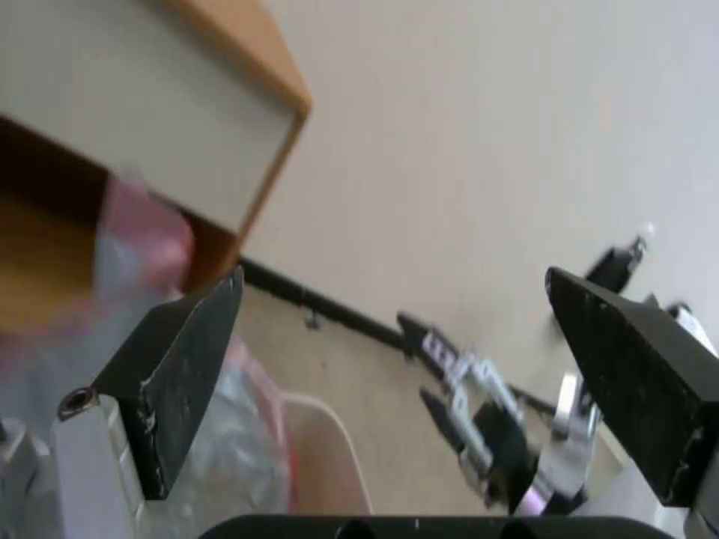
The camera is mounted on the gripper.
Operator: Tell me which of the bag at pixel (224, 441) and pixel (378, 96) is more distant from the lens. Tell me briefly.
Robot: Pixel (378, 96), it's more distant.
Operator: Is pixel (68, 78) farther from the camera than pixel (628, 80)? Reply YES or NO.
Robot: NO.
Operator: Looking at this photo, what's the depth of pixel (352, 492)? Tell me briefly.
Robot: The camera is 37.1 cm from pixel (352, 492).
Operator: Guess how far pixel (110, 52) is from the lens. Tell me briefly.
Robot: Looks like 33.1 cm.
Operator: distance from the bag at pixel (224, 441) to pixel (167, 120)? Tell me briefly.
Robot: Around 25.3 cm, point to point.
Operator: I want to know how far pixel (521, 109) is from the camera. Tell me briefly.
Robot: It's about 98.1 cm away.
Operator: Is pixel (167, 120) more distant from the camera than 90 cm? Reply YES or NO.
Robot: NO.
Operator: how far away is pixel (628, 80) from pixel (352, 492)
Tell me briefly.
Robot: Roughly 119.7 cm.
